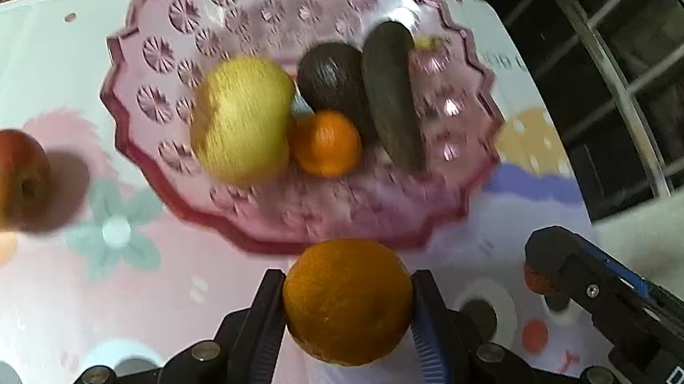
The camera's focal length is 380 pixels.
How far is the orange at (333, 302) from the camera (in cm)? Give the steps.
Actual size ≈ 3.7 cm
Opposite edges: (283, 302), (412, 302)
Size in pixels = 412 - 283 = 129 px
Depth = focal length * actual size / size in pixels = 380 * 3.7 / 129 = 10.9 cm
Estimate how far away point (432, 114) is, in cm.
29.2
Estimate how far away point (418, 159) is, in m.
0.244
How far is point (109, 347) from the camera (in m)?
0.192
